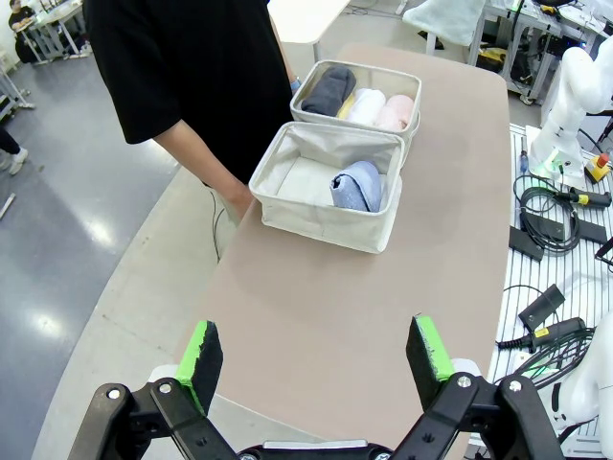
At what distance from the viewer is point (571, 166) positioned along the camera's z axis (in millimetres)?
886

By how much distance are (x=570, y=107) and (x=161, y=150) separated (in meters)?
2.31

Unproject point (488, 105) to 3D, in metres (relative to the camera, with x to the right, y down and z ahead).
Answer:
(0.555, -0.390, 0.911)

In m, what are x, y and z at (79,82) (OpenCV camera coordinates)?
(-2.524, -1.672, 3.010)

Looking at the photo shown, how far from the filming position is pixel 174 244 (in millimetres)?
1814

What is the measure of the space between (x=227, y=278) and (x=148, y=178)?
169.4 cm

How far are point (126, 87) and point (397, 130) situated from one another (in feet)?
1.80

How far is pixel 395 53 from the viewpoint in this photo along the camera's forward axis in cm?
107.5

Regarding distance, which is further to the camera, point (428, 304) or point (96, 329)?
point (96, 329)

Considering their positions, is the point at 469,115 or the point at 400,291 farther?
the point at 469,115

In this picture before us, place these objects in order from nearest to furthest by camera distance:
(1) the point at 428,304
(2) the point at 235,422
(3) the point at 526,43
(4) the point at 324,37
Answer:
(1) the point at 428,304 < (2) the point at 235,422 < (3) the point at 526,43 < (4) the point at 324,37

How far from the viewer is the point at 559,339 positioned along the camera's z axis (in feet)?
2.15

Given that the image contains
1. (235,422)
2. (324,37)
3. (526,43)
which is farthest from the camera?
(324,37)

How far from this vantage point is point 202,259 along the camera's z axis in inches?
68.91

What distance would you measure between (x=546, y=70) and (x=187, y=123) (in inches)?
94.30

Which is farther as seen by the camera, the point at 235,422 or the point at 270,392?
the point at 235,422

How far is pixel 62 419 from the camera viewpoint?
1.35m

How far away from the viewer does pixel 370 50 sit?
1092mm

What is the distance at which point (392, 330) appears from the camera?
625 millimetres

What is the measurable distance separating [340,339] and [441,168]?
48.2cm

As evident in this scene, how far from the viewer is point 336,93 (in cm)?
78.3

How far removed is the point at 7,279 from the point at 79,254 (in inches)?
30.44

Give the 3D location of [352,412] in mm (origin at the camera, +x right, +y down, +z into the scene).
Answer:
(82, 317, 556)
